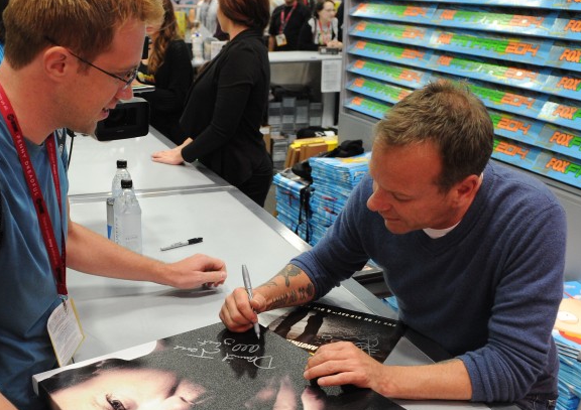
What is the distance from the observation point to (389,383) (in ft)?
4.30

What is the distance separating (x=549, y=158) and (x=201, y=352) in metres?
2.22

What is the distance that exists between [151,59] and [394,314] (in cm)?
306

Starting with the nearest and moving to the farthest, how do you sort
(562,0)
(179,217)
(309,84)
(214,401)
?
1. (214,401)
2. (179,217)
3. (562,0)
4. (309,84)

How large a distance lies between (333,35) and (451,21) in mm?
6880

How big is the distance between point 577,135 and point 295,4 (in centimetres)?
695

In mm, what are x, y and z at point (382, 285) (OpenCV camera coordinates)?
(375, 330, 2931)

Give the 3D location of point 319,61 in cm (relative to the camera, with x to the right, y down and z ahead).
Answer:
(27, -136, 689)

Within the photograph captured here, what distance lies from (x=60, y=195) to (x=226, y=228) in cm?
101

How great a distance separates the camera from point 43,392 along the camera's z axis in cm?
126

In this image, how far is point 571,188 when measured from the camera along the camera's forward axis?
302 cm

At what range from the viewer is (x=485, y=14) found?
3494 millimetres

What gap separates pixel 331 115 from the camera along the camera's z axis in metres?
6.75

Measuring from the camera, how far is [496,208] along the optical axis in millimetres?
1558

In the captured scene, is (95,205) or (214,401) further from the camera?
(95,205)

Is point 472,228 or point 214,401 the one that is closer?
point 214,401

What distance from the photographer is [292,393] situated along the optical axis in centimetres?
124

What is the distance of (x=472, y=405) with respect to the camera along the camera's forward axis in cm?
138

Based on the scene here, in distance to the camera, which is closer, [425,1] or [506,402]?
[506,402]

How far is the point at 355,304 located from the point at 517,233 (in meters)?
0.47

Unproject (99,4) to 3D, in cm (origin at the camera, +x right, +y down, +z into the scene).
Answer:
(-30, -32, 112)

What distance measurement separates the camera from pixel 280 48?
29.1 ft

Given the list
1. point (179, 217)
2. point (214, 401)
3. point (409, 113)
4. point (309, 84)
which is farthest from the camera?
point (309, 84)
